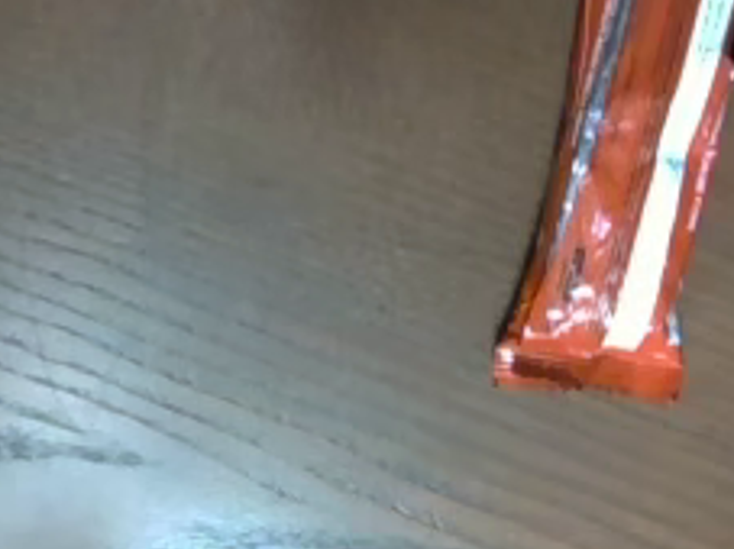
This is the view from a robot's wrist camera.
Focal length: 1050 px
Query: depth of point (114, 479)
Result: 29.2 centimeters
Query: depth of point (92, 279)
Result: 28.2 centimeters
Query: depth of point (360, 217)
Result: 28.4 centimeters
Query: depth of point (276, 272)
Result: 28.5 centimeters
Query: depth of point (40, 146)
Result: 27.5 centimeters
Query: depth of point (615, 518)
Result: 30.4 centimeters
